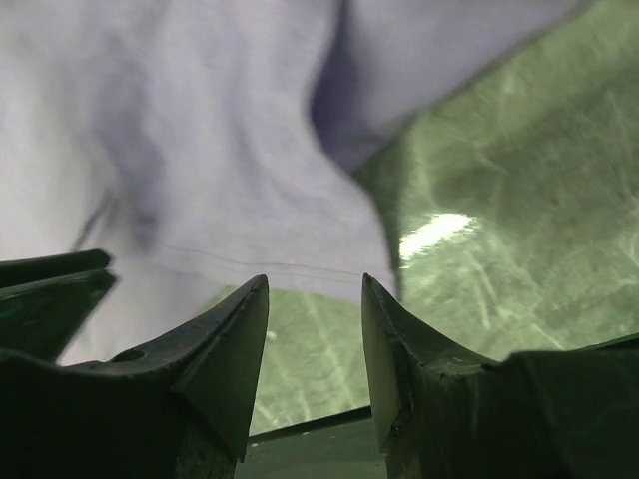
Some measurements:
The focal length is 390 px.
Fingertips to the cloth at [187, 137], what's the distance? 12.8 centimeters
